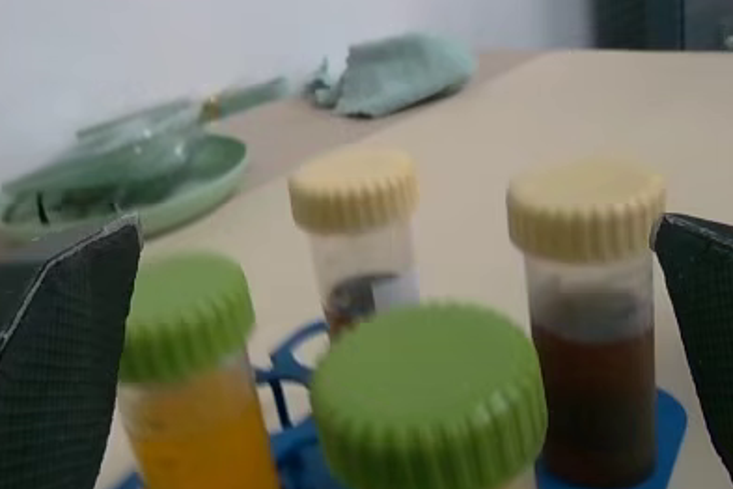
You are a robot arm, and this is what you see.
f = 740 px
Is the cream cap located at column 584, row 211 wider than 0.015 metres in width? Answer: Yes.
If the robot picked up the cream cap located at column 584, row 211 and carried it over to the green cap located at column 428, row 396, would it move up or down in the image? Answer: down
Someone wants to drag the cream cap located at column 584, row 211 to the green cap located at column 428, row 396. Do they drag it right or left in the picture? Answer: left
